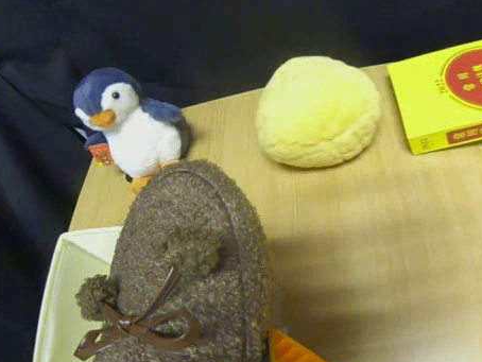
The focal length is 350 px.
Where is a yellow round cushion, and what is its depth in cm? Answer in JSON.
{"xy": [319, 109], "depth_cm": 39.8}
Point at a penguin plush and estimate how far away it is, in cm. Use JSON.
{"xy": [124, 123], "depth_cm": 48.8}
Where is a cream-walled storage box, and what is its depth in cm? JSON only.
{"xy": [62, 325], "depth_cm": 31.4}
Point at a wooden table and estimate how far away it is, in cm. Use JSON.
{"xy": [410, 272], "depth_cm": 36.0}
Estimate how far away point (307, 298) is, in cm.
39.7
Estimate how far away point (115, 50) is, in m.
0.683
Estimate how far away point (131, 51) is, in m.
0.684
